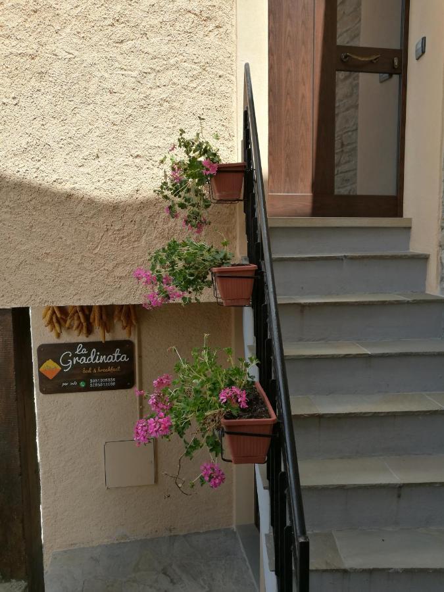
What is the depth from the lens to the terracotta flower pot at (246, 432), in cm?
168.2
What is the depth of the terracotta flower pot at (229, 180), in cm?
253.3
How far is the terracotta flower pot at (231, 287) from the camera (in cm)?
211.1
